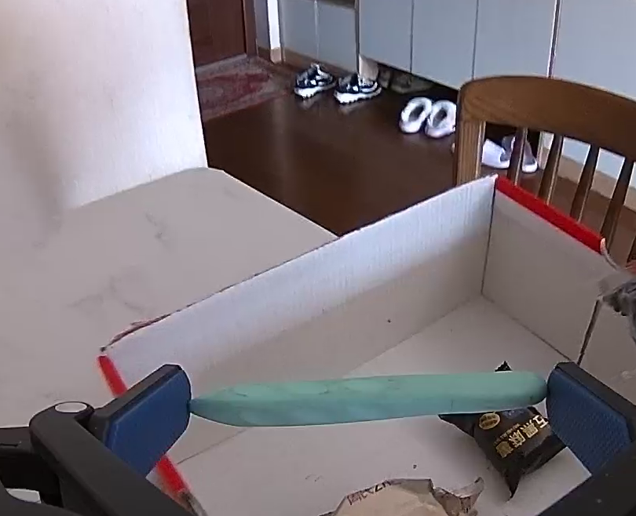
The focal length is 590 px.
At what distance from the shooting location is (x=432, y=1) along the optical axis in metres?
2.141

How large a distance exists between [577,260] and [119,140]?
1144mm

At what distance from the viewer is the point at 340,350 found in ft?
1.254

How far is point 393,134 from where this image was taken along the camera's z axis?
241.6 cm

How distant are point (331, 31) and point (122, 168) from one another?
68.65 inches

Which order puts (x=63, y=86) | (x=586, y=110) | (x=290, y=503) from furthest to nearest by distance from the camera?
(x=63, y=86) > (x=586, y=110) > (x=290, y=503)

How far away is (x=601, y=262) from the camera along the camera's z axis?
0.329 meters

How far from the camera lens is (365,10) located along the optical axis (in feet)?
8.071

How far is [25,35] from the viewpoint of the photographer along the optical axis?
1012 mm

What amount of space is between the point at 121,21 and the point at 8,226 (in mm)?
509

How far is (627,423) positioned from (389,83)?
2708mm

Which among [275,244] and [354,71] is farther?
[354,71]

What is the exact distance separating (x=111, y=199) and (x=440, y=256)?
37.2 cm

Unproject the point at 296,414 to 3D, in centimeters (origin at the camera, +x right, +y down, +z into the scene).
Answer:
(-0.6, 3.9, 14.4)

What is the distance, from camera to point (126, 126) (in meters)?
1.264

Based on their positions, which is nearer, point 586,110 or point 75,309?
point 75,309

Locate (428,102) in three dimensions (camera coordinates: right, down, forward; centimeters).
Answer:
(45.3, -64.7, 234.5)

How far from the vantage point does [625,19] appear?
1.539 metres

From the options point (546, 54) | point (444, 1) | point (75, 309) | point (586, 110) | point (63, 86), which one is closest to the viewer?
point (75, 309)

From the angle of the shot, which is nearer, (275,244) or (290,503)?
(290,503)

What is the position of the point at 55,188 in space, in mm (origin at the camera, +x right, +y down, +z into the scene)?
(-591, -148, 1215)

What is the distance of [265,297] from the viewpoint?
32.3 centimetres
